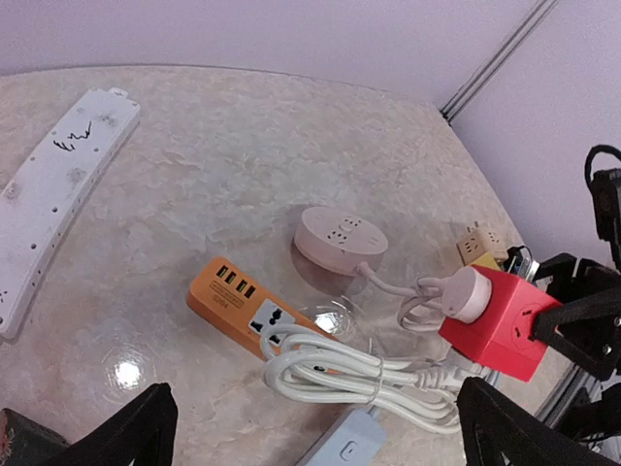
At which pixel can you see a long white strip, and how far away, in cm?
=> x=58, y=193, 26.5 cm
Where in the image do you see a pale pink round plug, and how far from the camera (in cm)?
=> x=467, y=295, 19.7 cm
dist the surface at x=255, y=71 to the surface at x=567, y=384?
=> The distance is about 82.2 cm.
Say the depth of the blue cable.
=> No blue cable in view, so I can't say.
If you measured straight from the surface at x=257, y=141 to the surface at x=210, y=192 with a ruler, what would you get?
=> The distance is about 11.8 cm.
What depth does the camera see the orange power strip at?
=> The depth is 29.6 cm.
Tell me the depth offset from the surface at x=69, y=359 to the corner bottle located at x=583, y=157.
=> I don't see the corner bottle anywhere in the frame.
